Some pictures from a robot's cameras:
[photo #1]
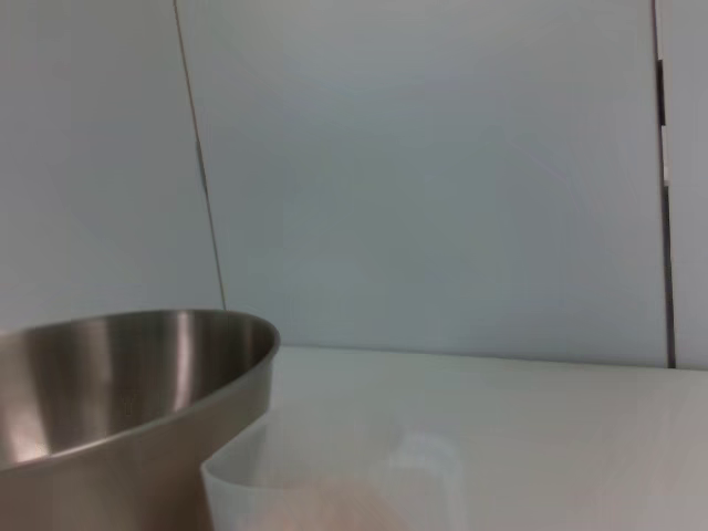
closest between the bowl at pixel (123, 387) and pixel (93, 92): the bowl at pixel (123, 387)
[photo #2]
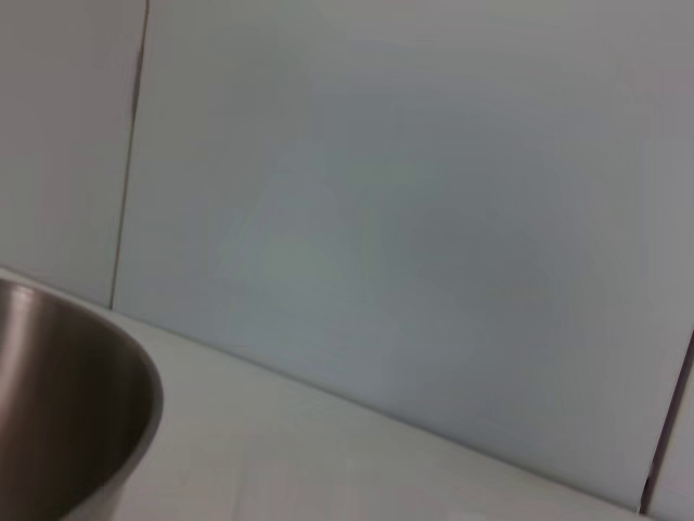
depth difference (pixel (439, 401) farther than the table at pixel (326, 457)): 5.6 cm
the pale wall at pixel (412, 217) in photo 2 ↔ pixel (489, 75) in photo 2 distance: 9.5 cm
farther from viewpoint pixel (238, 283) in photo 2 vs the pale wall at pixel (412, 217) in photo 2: pixel (238, 283) in photo 2
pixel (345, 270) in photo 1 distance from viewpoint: 59.4 cm
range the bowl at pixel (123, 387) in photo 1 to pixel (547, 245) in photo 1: 30.9 cm
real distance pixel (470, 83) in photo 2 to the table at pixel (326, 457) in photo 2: 23.0 cm
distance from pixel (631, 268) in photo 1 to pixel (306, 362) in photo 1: 27.7 cm
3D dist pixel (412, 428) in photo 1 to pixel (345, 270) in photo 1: 20.2 cm
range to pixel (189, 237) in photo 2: 49.6 cm
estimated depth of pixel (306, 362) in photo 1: 59.1 cm
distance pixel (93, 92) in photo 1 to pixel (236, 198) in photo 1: 20.3 cm
